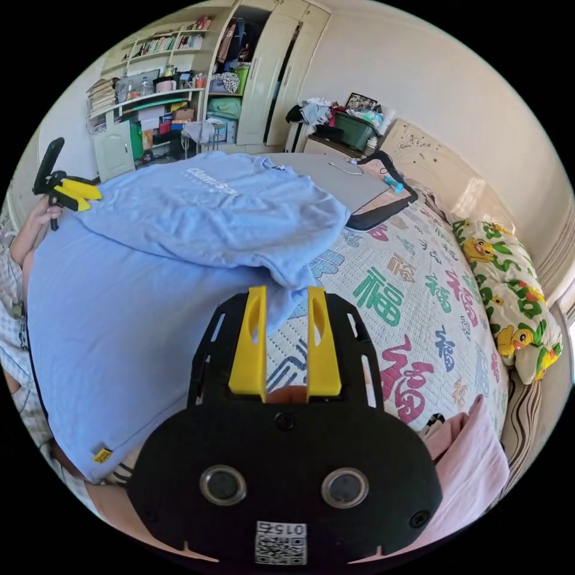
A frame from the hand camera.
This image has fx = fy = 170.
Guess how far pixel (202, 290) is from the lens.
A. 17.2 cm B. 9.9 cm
A.
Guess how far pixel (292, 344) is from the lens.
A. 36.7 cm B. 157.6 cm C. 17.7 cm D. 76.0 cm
C.
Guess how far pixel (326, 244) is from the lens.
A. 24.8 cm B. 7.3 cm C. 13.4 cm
A.
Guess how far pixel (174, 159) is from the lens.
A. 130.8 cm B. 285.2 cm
A.
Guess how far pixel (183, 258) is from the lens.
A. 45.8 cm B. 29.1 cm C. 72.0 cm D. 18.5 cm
D.
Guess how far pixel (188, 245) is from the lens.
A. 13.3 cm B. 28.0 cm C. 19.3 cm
C.
